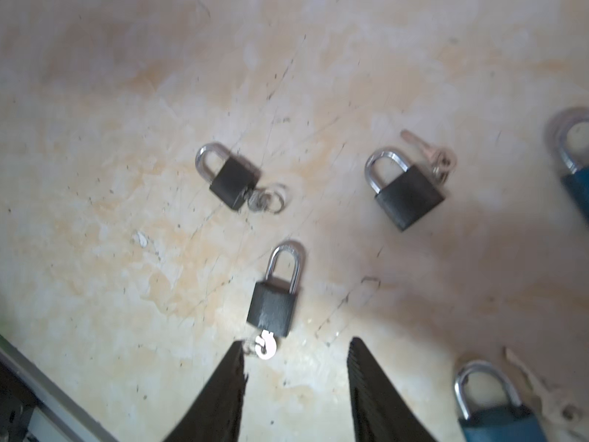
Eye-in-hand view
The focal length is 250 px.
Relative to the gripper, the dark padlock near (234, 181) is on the left.
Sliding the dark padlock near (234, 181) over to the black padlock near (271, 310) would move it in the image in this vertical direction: down.
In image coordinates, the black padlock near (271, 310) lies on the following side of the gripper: left.
